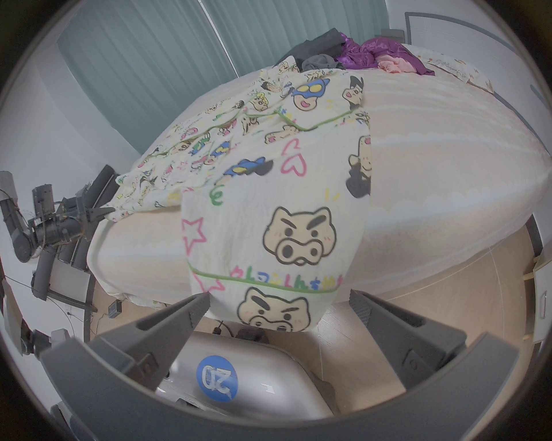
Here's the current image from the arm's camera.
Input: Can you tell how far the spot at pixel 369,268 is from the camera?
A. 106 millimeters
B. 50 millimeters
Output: A.
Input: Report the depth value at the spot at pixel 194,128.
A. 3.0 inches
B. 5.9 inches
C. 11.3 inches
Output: C.
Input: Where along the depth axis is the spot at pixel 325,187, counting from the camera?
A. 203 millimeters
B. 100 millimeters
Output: B.
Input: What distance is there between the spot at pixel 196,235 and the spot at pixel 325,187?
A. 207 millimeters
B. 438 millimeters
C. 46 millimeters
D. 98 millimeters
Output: D.
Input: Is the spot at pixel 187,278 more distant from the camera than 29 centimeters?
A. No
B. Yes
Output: A.
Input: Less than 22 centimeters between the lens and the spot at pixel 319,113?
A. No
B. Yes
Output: B.
